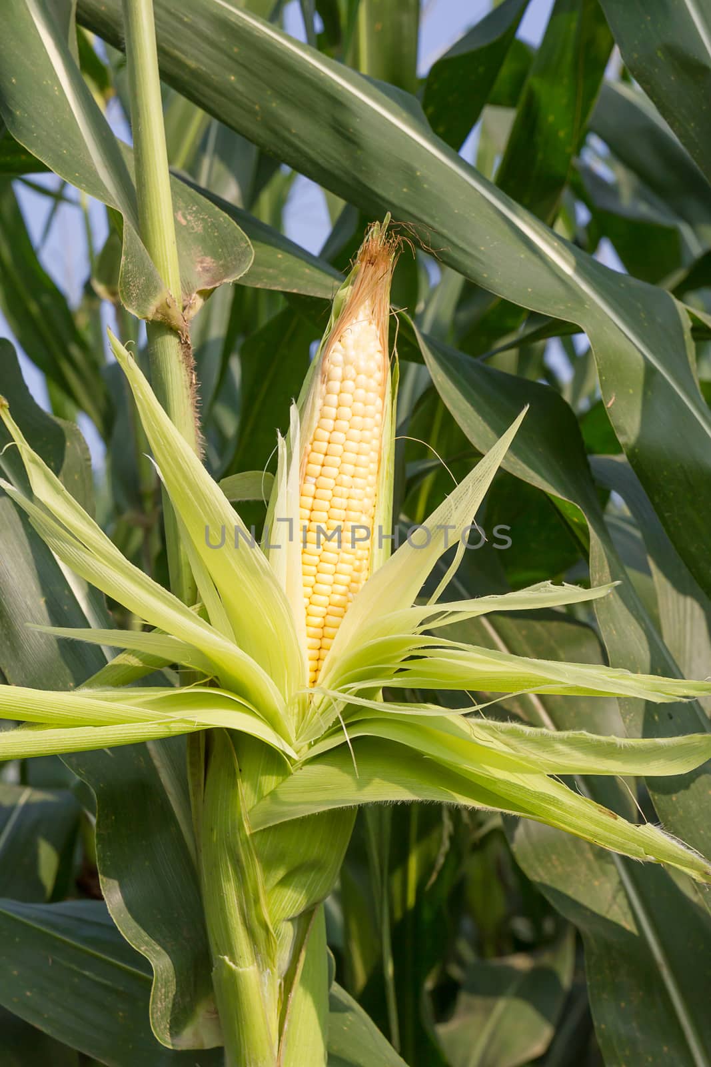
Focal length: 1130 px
What would you say the width of the green leaf at (230,563) is in metres? Digits only.
=> 0.038
Measure longest side of the green leaf at (230,563). Give it in metres. Digits only.
=> 0.163
how big is the corn cob at (344,451) lengthwise
Give it in metres. Digits only.
=> 0.199
Tell me the distance from the viewpoint to the green leaf at (230,563). Give it in metres. Digits only.
=> 0.429
